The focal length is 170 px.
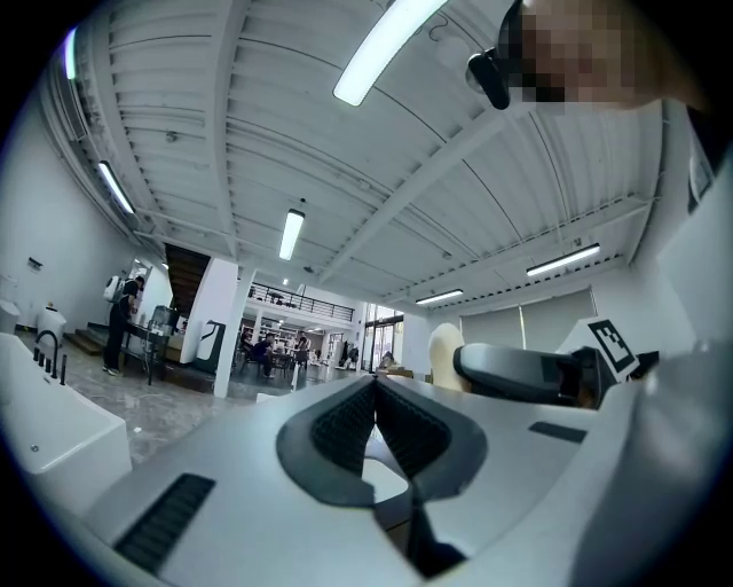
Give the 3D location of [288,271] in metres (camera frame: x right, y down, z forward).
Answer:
(-1.755, -0.466, 3.536)

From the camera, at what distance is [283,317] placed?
5.266m

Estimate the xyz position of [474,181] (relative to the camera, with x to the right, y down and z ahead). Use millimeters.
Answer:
(1047, -1101, 1387)

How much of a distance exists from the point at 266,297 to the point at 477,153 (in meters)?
6.128

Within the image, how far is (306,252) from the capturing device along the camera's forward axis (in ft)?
9.888

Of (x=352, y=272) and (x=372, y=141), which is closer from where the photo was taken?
(x=372, y=141)

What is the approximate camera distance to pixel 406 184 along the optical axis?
4.957ft

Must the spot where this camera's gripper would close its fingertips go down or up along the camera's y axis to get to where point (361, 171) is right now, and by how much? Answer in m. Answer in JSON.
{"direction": "up", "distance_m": 1.229}

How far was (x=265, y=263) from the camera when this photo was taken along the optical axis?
3291 mm

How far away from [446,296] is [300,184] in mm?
3100

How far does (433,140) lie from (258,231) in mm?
2690

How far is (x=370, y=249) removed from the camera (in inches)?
107.95

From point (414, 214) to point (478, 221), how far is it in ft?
2.719

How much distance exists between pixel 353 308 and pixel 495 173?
5014mm

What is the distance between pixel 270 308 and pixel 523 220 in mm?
6423

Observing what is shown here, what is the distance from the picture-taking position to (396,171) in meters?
1.441

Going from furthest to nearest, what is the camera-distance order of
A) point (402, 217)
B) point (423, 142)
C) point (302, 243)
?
1. point (302, 243)
2. point (402, 217)
3. point (423, 142)

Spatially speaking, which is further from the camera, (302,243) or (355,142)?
(302,243)

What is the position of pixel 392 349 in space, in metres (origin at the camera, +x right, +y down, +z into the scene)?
(0.744, 1.813, 5.365)

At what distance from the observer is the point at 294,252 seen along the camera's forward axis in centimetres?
303.2

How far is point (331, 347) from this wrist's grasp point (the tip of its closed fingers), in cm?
561.7

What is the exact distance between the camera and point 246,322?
17.975ft

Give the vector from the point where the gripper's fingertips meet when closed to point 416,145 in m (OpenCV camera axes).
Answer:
(0.390, -1.299, 1.061)

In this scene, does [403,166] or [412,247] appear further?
[412,247]

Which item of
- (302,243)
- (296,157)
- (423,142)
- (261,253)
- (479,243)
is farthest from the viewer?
(261,253)

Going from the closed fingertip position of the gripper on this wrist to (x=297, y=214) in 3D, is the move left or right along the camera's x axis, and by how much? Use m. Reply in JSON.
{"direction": "left", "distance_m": 0.775}

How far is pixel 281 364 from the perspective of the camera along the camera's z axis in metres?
3.938
